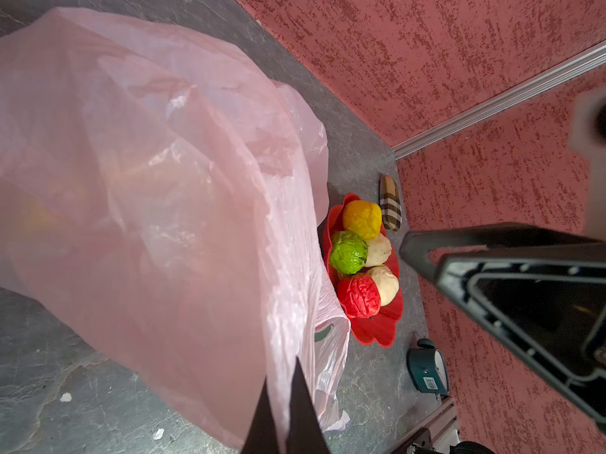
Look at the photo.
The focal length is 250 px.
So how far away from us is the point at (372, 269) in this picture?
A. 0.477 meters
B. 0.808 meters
A. 0.477 meters
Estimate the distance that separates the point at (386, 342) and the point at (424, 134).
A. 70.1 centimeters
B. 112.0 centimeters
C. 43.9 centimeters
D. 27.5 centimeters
A. 70.1 centimeters
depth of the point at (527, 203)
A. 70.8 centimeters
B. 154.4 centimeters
A. 70.8 centimeters
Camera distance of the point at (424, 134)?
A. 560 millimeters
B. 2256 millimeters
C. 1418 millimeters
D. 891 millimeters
D. 891 millimeters
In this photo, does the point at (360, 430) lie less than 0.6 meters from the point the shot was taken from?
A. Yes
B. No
A. Yes
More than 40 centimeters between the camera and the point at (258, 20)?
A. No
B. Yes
B. Yes
